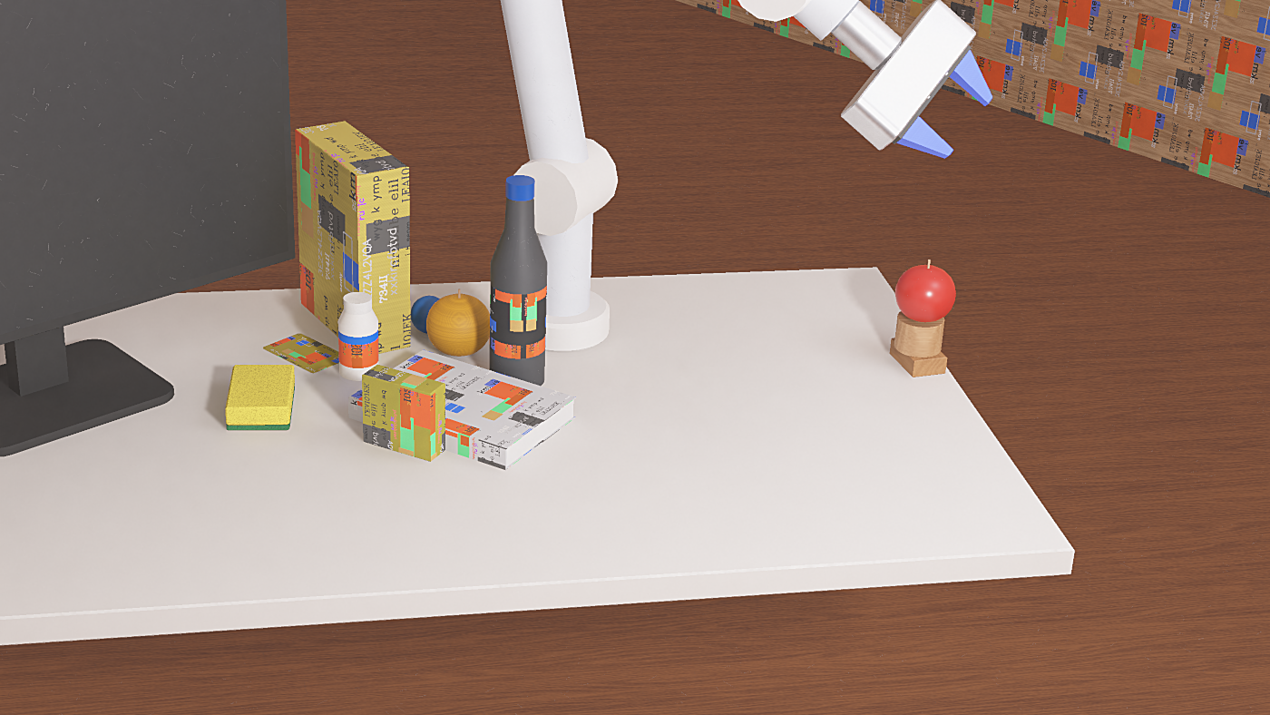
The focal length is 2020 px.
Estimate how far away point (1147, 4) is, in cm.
479.1
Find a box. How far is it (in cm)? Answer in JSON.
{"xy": [353, 229], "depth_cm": 216.3}
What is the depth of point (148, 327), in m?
2.269
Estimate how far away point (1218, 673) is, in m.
2.975
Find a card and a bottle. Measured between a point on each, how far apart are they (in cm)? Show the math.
Card: pixel (305, 352), depth ~ 222.7 cm
Bottle: pixel (357, 337), depth ~ 215.0 cm
Gap in the image plane ~ 7.0 cm
Depth gap = 222.7 - 215.0 = 7.7 cm
Straight-line distance = sqrt(gap in the image plane**2 + depth gap**2) = sqrt(7.0**2 + 7.7**2) = 10.4 cm
